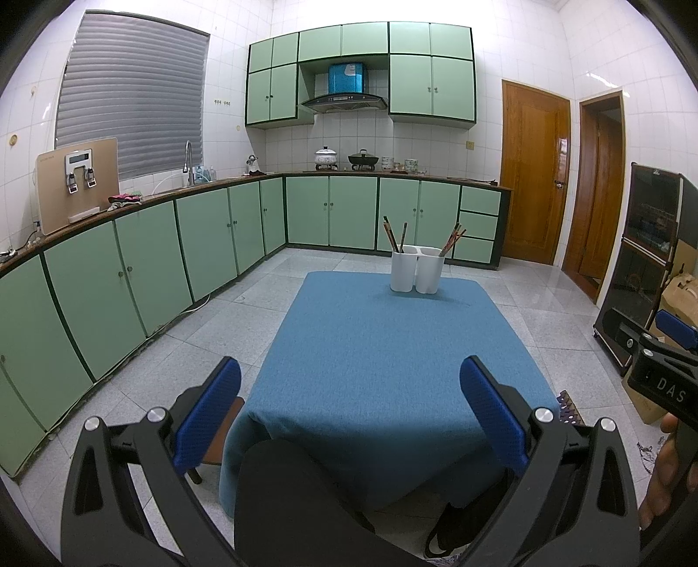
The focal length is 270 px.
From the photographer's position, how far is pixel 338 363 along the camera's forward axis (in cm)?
51.0

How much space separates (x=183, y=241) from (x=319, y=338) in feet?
4.351

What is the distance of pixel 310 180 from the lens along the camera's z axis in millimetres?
2426

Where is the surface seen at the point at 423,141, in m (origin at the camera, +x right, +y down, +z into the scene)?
(0.769, -1.528, 2.476)

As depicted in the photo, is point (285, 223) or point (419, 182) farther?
point (285, 223)

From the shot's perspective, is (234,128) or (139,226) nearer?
(139,226)

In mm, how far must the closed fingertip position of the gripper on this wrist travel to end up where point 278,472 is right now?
280

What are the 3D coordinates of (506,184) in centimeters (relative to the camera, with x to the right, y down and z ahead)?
(169.5, -110.2, 240.9)

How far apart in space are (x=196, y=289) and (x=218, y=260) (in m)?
0.282

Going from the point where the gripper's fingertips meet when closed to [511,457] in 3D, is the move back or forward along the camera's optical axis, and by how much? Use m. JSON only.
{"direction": "back", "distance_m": 0.068}

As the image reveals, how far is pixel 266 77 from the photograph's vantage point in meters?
2.108

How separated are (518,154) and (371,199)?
5.729 feet

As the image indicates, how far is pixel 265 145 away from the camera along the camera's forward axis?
287.9 centimetres

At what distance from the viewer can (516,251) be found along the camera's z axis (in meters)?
2.679

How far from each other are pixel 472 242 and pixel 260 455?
7.923 ft

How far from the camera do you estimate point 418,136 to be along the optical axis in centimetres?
246.1

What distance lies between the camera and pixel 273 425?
38.8 centimetres

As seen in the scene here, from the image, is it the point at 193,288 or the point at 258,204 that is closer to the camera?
the point at 193,288

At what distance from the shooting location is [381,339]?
0.578 meters

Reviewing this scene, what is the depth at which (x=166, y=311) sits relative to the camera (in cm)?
132.9

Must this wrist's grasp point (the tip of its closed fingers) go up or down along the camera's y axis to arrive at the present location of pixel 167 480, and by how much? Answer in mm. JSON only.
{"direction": "down", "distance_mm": 17}

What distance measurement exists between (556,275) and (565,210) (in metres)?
0.810

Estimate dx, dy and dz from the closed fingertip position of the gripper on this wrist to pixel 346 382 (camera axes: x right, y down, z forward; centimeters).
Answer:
(-0.8, 14.0, 33.2)

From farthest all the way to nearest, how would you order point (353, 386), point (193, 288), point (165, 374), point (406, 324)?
point (193, 288)
point (165, 374)
point (406, 324)
point (353, 386)

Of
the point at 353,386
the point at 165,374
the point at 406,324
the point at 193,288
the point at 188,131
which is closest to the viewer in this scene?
the point at 353,386

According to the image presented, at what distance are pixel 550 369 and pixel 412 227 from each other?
1.694 meters

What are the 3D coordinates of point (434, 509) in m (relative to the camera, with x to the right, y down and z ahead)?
(0.239, 0.642, 0.539)
